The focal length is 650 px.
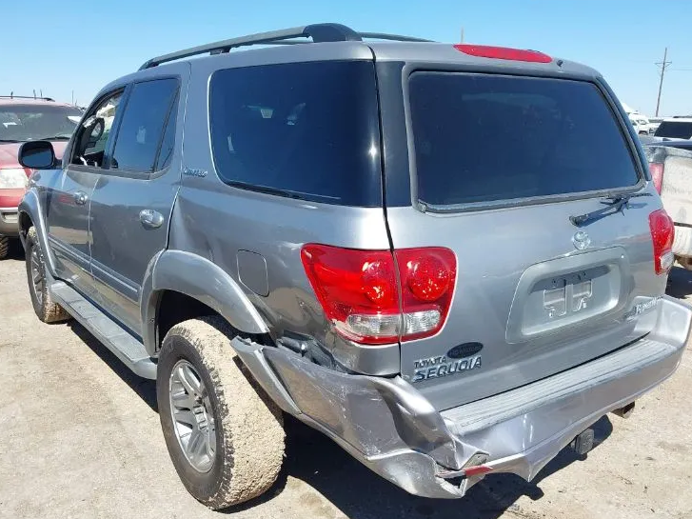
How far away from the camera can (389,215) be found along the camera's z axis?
6.89 ft

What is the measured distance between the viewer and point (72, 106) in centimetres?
874

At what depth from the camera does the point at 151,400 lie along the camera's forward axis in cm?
401

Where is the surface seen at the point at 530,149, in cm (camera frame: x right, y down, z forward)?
(74, -44, 261)

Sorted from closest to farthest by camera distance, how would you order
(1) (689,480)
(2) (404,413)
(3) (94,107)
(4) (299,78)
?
(2) (404,413), (4) (299,78), (1) (689,480), (3) (94,107)

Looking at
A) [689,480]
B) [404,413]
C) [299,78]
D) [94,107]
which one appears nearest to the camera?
[404,413]

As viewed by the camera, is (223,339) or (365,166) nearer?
(365,166)

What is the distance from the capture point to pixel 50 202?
4.59 m

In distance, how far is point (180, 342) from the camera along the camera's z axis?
2832 millimetres

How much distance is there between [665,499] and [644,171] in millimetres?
1520

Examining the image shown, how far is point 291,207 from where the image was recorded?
2335mm

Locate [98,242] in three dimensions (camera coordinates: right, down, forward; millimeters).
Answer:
(-1427, -99, 3781)

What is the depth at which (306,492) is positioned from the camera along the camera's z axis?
3069mm

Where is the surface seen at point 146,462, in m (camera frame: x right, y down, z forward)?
(-1.01, 1.02, 3.31)

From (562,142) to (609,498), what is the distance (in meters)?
1.65

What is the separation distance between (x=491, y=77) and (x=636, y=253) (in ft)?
3.09

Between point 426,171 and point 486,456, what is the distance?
3.15ft

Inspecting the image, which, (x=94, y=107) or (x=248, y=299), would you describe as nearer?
(x=248, y=299)

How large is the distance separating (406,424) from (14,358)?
3645 mm

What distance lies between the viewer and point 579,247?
2458mm

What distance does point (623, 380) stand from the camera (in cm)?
260

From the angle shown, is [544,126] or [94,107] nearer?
[544,126]

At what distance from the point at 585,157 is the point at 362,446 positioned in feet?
5.18
